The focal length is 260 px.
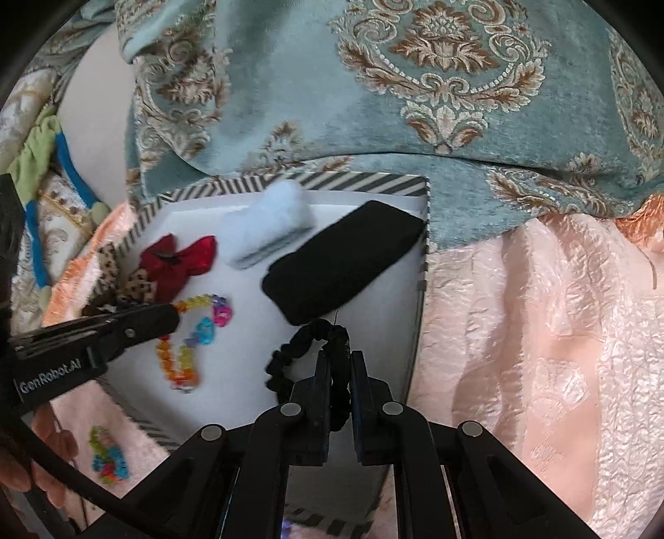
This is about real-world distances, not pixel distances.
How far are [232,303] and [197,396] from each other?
76 millimetres

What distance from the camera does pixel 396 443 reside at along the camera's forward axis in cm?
6.6

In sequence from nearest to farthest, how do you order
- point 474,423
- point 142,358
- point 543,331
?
point 474,423 → point 543,331 → point 142,358

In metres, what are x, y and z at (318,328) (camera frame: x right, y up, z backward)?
(-0.009, -0.019, -0.144)

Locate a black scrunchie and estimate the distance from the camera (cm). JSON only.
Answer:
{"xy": [309, 357], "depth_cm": 15.4}

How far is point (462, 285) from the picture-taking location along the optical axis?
0.524 feet

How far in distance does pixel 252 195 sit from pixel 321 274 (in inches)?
5.75

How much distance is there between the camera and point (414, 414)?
7.3cm

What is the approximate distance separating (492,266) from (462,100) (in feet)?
0.529

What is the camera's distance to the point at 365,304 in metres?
0.164

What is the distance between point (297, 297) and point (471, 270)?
0.123m

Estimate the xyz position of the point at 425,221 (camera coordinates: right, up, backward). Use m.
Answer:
(0.059, 0.047, -0.153)

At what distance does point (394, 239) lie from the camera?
0.525ft

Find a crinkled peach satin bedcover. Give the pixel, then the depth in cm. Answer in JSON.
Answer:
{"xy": [540, 332], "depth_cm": 11.6}

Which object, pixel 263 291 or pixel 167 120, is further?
pixel 167 120

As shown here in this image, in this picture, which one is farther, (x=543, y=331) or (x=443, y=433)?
(x=543, y=331)

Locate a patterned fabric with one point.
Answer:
(46, 199)

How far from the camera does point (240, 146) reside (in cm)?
26.2

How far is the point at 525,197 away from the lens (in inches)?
6.44

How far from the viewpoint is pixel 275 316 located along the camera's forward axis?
17.4 centimetres
